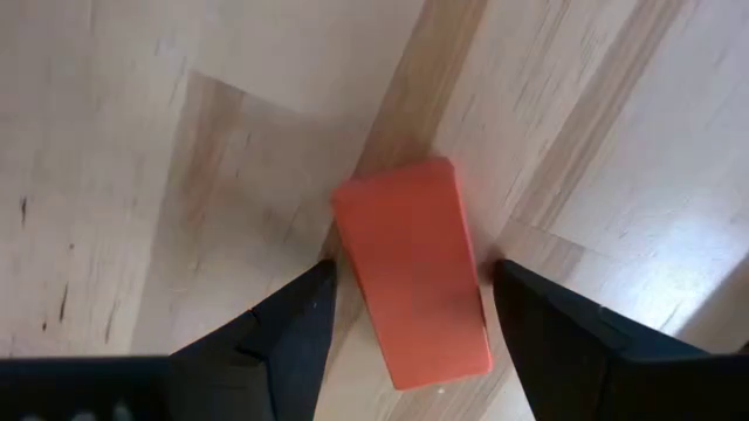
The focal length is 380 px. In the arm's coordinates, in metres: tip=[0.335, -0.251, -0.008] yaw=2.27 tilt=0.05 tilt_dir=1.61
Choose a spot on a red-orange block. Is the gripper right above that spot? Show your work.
Red-orange block: pixel (412, 271)
Spot straight below the gripper: (418, 275)
Gap right in the picture ≈ -0.004 m
Gap up in the picture ≈ 0.010 m
Picture right, in the arm's axes = (cos(yaw), sin(yaw)) = (cos(2.27), sin(2.27)) = (-0.644, 0.765)
Picture up, in the arm's axes = (-sin(yaw), cos(yaw)) = (-0.765, -0.644)
Move = gap right × picture right + gap up × picture up = -0.004 × (-0.644, 0.765) + 0.010 × (-0.765, -0.644) = (-0.005, -0.010) m
Target = tip + move = (0.335, -0.251) + (-0.005, -0.010) = (0.330, -0.261) m
Distance to move = √((-0.005)² + (-0.010)²) = 0.011 m
Lined up (within 0.02 m)? 0.011 < 0.02, so yes
